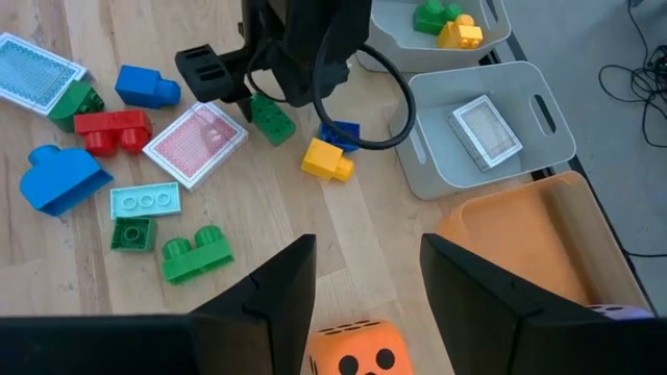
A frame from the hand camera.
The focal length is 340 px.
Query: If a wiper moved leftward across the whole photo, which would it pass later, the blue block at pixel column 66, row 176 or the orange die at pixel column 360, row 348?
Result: The blue block
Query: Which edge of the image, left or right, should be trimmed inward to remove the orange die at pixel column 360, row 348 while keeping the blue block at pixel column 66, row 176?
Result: Right
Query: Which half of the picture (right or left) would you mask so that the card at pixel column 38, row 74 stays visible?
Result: Right
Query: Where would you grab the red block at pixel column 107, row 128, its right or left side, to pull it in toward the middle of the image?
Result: Right
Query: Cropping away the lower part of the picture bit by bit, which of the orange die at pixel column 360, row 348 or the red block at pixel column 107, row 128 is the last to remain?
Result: The red block
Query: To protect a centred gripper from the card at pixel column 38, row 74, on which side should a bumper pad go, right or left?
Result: Left
